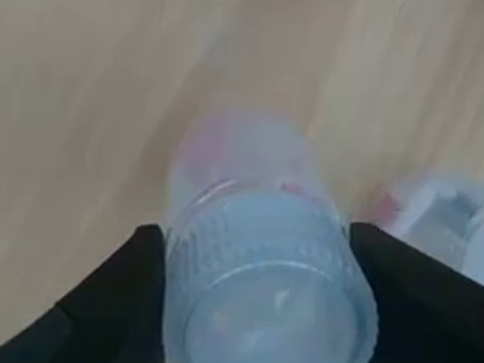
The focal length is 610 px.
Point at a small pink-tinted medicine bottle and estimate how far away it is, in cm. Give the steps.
Position in the image: (260, 272)
Endpoints: (165, 269), (359, 269)
Apparent span = 359 − 165 = 194 px
True span ≈ 2.9 cm
Distance = focal length × true span / apparent span = 610 × 2.9 / 194 = 9.1 cm
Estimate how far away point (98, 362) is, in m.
0.063
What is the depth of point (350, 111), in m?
0.166
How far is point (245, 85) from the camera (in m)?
0.160
